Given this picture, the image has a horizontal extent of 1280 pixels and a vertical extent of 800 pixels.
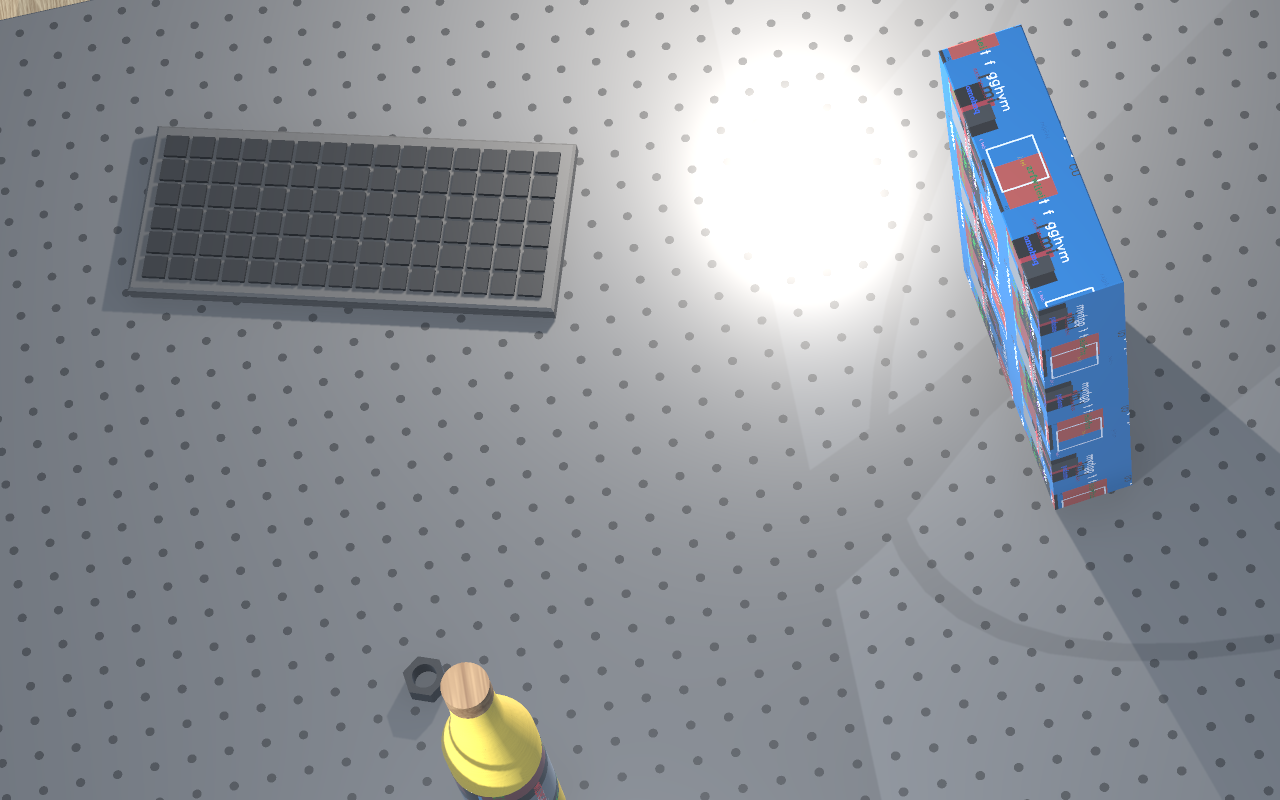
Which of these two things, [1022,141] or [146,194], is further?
[146,194]

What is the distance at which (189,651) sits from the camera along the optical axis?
2.808 m

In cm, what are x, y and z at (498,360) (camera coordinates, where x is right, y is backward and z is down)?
(-9.7, -287.1, -2.7)

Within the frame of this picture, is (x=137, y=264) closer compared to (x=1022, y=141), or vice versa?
(x=1022, y=141)

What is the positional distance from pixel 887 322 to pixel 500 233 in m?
0.275

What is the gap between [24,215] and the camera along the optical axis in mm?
2965

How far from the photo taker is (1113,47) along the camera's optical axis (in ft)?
9.562

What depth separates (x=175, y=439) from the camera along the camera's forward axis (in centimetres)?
287.6

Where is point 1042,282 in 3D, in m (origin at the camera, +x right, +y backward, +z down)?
(0.240, -2.508, -0.070)

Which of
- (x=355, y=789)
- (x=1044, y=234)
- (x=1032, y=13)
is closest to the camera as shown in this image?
(x=1044, y=234)

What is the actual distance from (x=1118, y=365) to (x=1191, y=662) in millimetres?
230

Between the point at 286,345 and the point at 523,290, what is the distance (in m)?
0.170

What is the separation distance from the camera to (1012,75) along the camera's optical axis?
2.570m

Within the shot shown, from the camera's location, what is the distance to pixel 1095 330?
255.0cm

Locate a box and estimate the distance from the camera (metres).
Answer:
(1039, 266), 2.513 metres

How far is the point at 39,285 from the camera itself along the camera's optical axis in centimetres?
294.0

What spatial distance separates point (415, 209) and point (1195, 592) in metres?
0.603

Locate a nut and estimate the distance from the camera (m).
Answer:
[416,671], 2.773 m

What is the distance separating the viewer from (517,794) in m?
2.620
